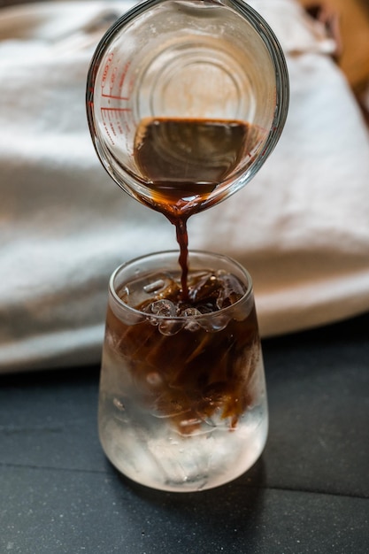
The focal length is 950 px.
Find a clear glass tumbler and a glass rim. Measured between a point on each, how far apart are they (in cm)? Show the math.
Clear glass tumbler: at (181, 373), depth: about 44.1 cm
Glass rim: at (179, 317), depth: about 43.6 cm
Difference across the image: about 2.7 cm
Depth difference = 44.1 - 43.6 = 0.5 cm
Distance = sqrt(difference across the image^2 + depth difference^2) = sqrt(2.7^2 + 0.5^2) = 2.7 cm
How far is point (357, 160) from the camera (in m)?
0.645
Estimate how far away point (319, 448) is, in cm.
49.5
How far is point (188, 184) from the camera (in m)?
0.473
